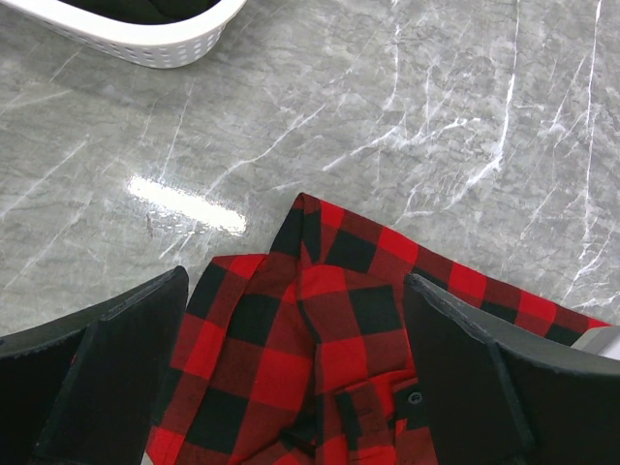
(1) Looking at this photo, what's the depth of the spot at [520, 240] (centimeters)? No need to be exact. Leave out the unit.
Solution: 37
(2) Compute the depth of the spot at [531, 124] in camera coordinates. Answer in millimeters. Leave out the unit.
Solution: 382
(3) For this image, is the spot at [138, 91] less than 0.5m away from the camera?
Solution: Yep.
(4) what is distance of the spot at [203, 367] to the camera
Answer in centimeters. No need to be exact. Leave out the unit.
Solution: 27
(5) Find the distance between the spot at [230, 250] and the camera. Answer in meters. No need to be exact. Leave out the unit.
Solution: 0.30
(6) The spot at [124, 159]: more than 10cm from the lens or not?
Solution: Yep.
